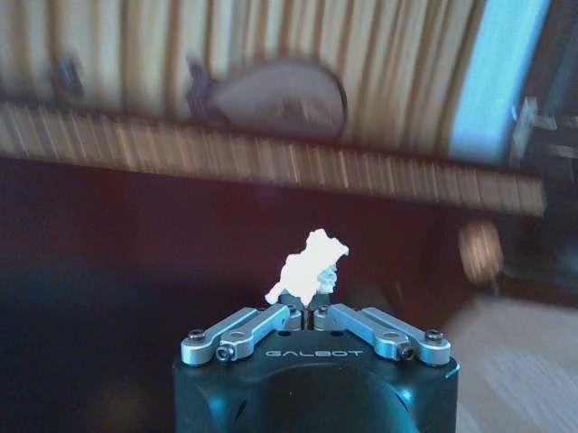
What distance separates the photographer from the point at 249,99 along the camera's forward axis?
4.504 ft

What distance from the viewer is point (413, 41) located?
1.772 meters
